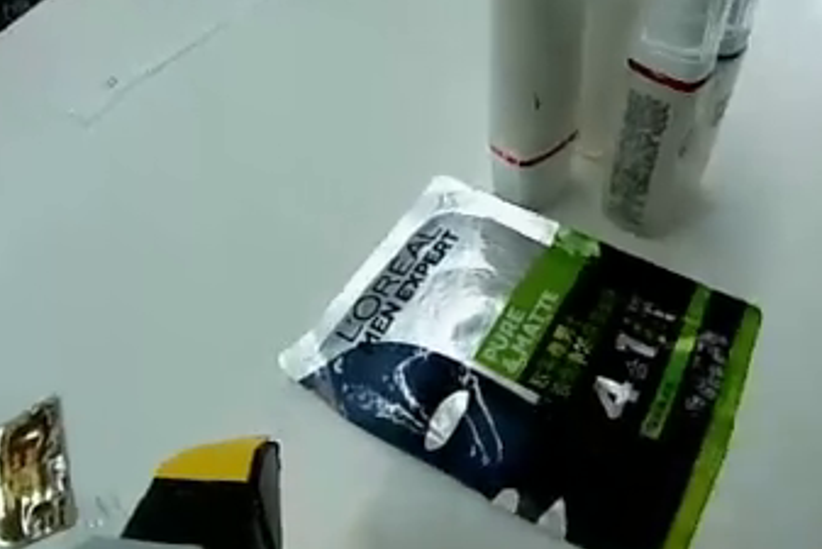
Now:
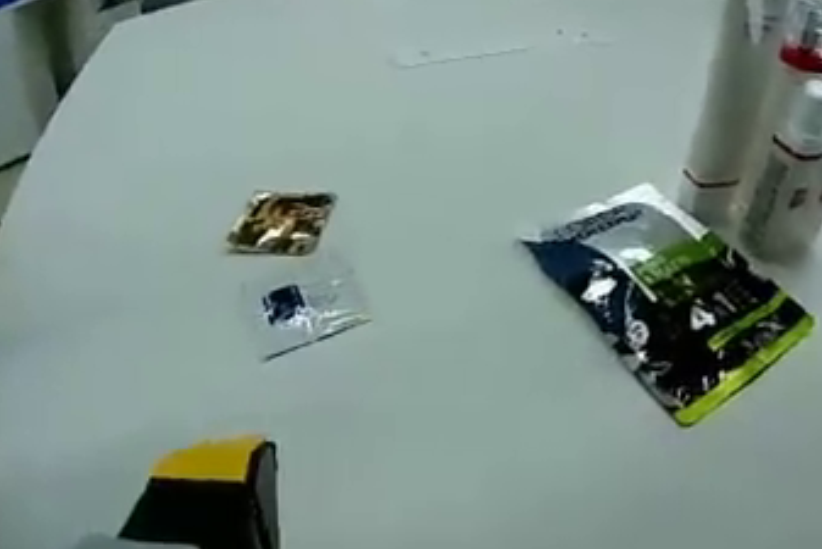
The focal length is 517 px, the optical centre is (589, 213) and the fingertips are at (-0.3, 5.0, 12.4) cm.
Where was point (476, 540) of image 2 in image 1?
out of view
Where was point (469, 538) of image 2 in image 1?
out of view
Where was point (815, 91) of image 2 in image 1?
out of view
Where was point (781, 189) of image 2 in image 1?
[664, 138]
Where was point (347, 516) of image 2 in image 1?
out of view
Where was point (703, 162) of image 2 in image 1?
[522, 127]
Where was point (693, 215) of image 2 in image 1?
[529, 207]
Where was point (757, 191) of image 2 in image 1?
[620, 144]
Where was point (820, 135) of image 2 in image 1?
[706, 41]
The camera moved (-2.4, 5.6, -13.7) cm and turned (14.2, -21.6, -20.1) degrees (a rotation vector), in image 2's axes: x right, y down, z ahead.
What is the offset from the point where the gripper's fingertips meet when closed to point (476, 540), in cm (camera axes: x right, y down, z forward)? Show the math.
In image 1: out of view, so can't triangulate
Estimated depth ≈ 17.1 cm
Right of the camera ≈ -4.5 cm
Down from the camera ≈ 12.9 cm
Offset = (right, down, depth) − fingertips = (-4.5, 12.9, 17.1) − (-0.3, 5.0, 12.4) = (-4.2, 7.9, 4.7) cm
Between the fingers? no
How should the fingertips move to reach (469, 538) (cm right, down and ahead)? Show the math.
In image 1: out of view, so can't triangulate
Estimated depth ≈ 17.1 cm
Right of the camera ≈ -4.8 cm
Down from the camera ≈ 12.8 cm
Offset = (right, down, depth) − fingertips = (-4.8, 12.8, 17.1) − (-0.3, 5.0, 12.4) = (-4.5, 7.8, 4.7) cm
Between the fingers? no
